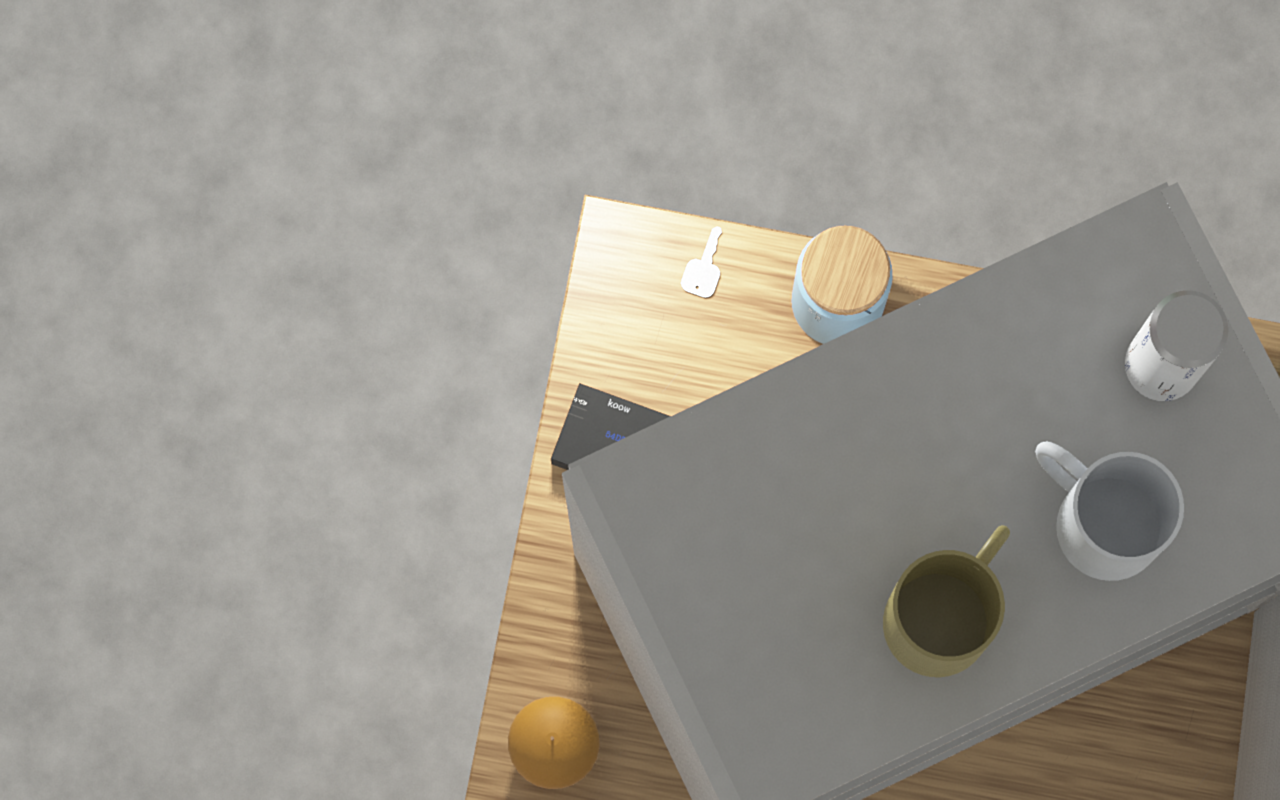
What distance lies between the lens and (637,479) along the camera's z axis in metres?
2.507

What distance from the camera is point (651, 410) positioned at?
2.909 metres

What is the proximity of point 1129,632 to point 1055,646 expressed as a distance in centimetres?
5.3

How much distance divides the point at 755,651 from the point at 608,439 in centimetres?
45.6

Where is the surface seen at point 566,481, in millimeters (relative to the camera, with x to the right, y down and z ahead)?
(-52, 57, 2506)

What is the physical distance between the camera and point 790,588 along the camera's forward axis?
2493 mm

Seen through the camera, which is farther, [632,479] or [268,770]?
[268,770]

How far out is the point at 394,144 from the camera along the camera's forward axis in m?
3.840

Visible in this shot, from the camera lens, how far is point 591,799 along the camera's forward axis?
2.880 m

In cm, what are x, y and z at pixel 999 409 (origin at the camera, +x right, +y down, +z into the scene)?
(25.4, 0.7, 251.5)

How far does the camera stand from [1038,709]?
113.32 inches

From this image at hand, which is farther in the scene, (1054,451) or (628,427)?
(628,427)

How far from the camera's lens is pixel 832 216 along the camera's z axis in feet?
12.549

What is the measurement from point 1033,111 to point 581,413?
3.602 feet

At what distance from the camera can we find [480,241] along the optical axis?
382.1cm

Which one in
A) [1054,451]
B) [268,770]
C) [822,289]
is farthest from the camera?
[268,770]

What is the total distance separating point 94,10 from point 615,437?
3.967ft
